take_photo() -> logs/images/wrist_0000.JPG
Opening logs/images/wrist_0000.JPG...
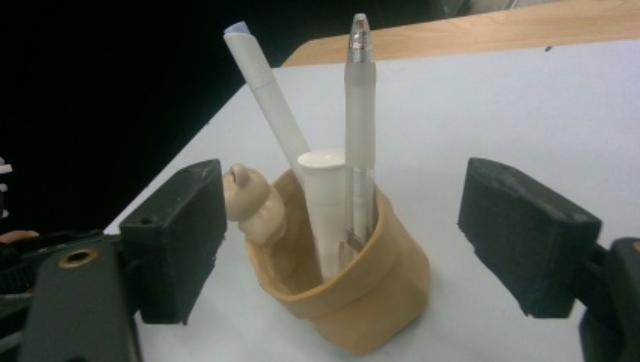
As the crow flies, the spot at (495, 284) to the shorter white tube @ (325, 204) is 9.9 centimeters.
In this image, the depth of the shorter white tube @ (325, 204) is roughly 13.7 centimeters.
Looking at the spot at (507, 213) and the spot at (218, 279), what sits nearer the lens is the spot at (507, 213).
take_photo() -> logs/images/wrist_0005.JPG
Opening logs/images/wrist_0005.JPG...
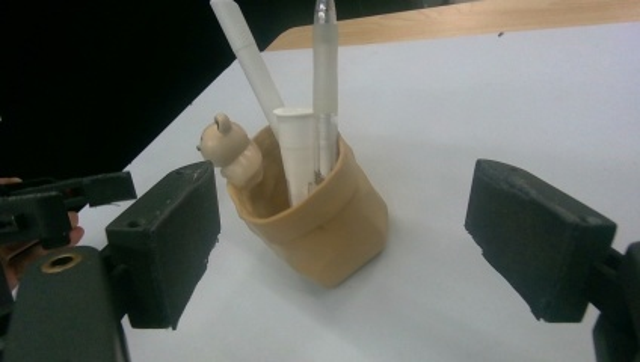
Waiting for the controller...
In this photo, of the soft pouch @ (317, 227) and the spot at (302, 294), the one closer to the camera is the soft pouch @ (317, 227).
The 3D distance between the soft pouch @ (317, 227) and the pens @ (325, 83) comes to 6.6 centimeters.
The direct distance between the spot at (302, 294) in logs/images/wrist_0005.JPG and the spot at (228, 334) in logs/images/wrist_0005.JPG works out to 5.5 centimeters.
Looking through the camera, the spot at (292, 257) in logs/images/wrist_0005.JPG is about 16.9 centimeters away.
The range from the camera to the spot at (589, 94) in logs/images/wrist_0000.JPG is 20.5 centimeters.
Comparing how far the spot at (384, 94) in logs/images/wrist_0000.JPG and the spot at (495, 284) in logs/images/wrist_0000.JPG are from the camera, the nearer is the spot at (495, 284) in logs/images/wrist_0000.JPG.
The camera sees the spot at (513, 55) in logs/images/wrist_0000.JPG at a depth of 26.1 centimeters.
